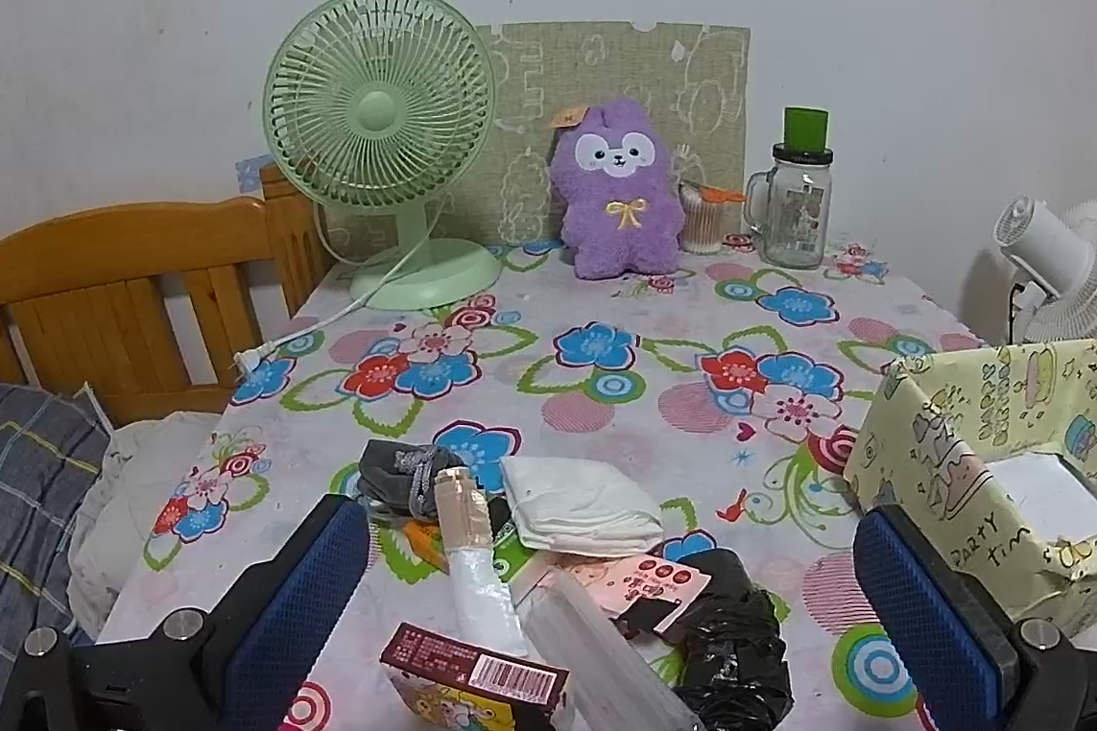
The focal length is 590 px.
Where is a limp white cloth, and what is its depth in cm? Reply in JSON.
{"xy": [579, 504], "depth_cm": 28.3}
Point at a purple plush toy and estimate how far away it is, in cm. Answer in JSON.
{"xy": [618, 190], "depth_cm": 63.1}
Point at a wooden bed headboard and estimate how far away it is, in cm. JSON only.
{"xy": [114, 294], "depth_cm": 65.5}
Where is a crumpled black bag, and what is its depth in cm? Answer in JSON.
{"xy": [732, 660], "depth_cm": 21.4}
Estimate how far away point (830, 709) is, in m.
0.213
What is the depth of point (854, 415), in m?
0.414
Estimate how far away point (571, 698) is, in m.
0.228
